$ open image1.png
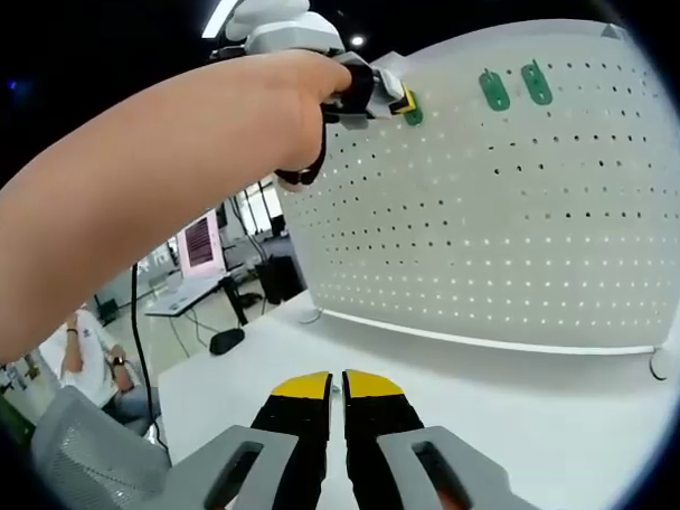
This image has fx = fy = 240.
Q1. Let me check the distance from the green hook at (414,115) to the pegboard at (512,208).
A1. They're about 153 mm apart.

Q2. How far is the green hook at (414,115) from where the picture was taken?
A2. 235 mm.

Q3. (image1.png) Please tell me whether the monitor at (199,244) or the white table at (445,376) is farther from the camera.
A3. The monitor, by depth.

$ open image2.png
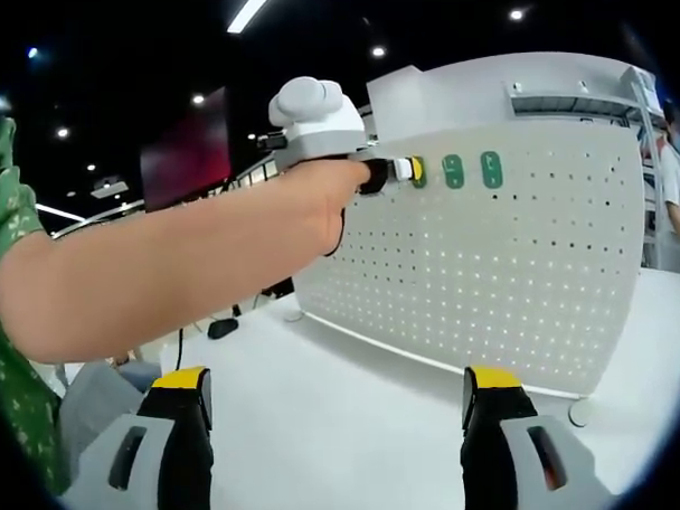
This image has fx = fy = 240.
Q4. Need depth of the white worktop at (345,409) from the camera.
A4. Its depth is about 304 mm.

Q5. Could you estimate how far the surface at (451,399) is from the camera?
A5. It's roughly 278 mm from the lens.

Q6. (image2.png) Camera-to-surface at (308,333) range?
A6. 544 mm.

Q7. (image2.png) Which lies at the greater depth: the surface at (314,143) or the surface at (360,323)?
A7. The surface at (360,323) is deeper.

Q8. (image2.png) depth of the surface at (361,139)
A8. The surface at (361,139) sits about 184 mm away.

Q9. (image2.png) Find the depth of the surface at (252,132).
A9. It's about 3940 mm away.

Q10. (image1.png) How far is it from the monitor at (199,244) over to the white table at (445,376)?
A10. ~866 mm

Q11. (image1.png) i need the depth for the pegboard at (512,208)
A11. Somewhere near 199 mm.

